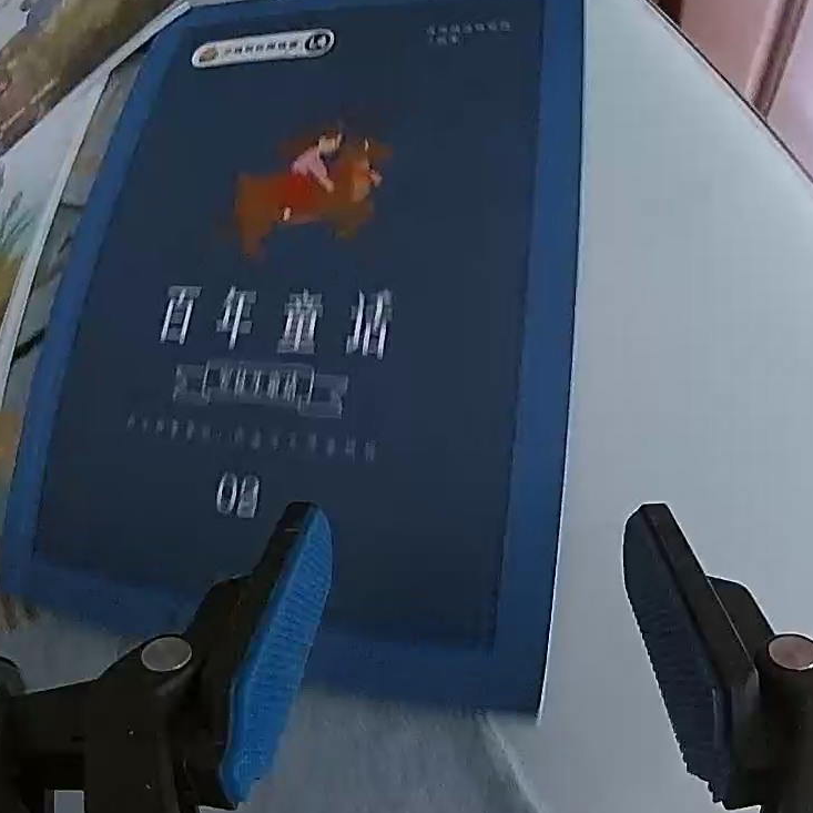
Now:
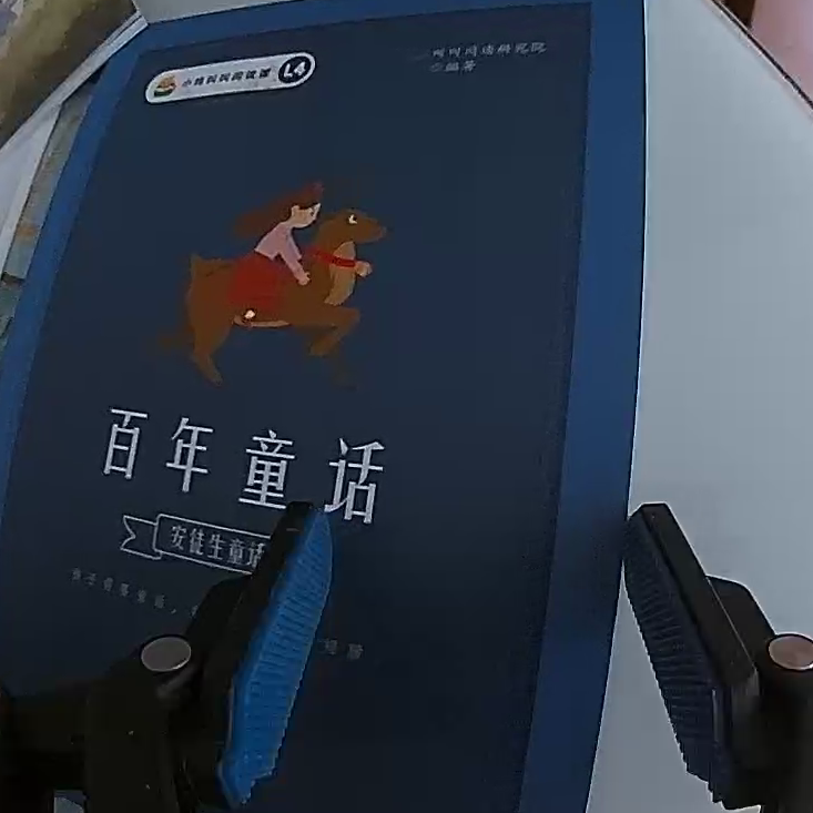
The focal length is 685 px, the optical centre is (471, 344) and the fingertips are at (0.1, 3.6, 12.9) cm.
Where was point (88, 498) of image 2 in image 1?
[144, 365]
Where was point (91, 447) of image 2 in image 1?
[149, 322]
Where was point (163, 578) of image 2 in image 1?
[211, 413]
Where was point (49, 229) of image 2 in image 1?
[109, 162]
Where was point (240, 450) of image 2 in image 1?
[279, 310]
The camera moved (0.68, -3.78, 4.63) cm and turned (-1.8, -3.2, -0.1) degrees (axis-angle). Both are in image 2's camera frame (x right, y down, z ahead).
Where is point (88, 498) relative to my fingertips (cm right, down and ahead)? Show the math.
Same point in image 1: (144, 365)
Lens distortion: too large to triangulate
Estimated depth: about 14.2 cm
Right of the camera: about -9.1 cm
Down from the camera: about 3.7 cm
From the fingertips = (right, down, depth) - fingertips = (-9.1, 3.7, 14.2) - (0.1, 3.6, 12.9) = (-9.2, 0.1, 1.3) cm
Between the fingers? no
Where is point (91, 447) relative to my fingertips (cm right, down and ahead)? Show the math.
Same point in image 1: (149, 322)
Lens distortion: too large to triangulate
Estimated depth: about 14.5 cm
Right of the camera: about -9.1 cm
Down from the camera: about 2.5 cm
From the fingertips = (right, down, depth) - fingertips = (-9.1, 2.5, 14.5) - (0.1, 3.6, 12.9) = (-9.2, -1.1, 1.6) cm
Between the fingers? no
